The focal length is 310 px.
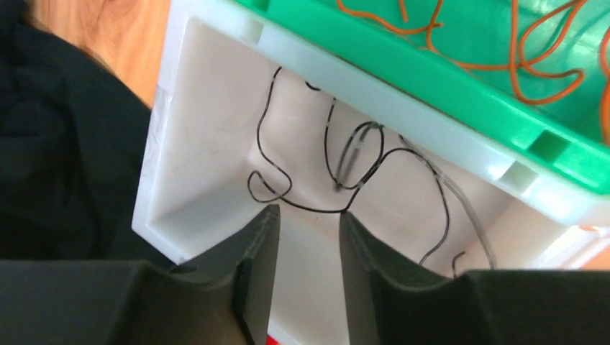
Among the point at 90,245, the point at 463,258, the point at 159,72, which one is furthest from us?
the point at 90,245

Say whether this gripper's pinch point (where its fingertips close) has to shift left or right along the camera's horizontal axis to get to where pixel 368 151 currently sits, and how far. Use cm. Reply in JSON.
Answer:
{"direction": "right", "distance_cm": 3.3}

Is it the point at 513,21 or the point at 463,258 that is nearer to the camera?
the point at 513,21

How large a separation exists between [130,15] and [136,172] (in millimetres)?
113

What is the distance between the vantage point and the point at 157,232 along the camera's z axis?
0.498ft

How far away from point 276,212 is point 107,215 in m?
0.199

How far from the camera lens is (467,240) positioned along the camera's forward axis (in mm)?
169

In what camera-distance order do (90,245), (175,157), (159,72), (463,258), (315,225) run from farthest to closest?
(90,245)
(315,225)
(463,258)
(175,157)
(159,72)

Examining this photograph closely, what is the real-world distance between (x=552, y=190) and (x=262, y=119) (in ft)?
0.501

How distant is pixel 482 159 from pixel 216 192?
147 millimetres

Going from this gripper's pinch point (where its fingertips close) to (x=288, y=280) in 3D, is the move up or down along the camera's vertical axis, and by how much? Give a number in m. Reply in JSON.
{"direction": "down", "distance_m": 0.035}

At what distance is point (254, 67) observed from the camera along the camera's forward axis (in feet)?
0.505

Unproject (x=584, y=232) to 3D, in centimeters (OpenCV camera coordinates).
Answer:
(9.7, 2.0, 10.8)

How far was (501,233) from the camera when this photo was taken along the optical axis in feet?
0.487

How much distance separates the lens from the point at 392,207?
0.180m

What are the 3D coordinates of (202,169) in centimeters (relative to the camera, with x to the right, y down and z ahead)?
(-5.7, -0.3, 16.4)

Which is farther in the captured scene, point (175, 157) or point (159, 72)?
point (175, 157)

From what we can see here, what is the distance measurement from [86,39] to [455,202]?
28.7cm

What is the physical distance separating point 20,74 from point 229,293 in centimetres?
29.9

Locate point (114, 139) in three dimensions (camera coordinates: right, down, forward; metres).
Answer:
(-0.153, -0.028, 0.240)

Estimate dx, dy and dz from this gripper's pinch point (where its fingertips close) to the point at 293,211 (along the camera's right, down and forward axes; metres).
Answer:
(-0.010, 0.005, 0.052)

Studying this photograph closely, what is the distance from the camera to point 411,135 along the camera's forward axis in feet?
0.291

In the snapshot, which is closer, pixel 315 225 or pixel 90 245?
pixel 315 225

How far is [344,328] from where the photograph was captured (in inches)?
5.83

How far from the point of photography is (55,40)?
0.245 m

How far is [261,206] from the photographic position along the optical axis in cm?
19.6

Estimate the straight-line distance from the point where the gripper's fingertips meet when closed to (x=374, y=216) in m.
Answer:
0.053
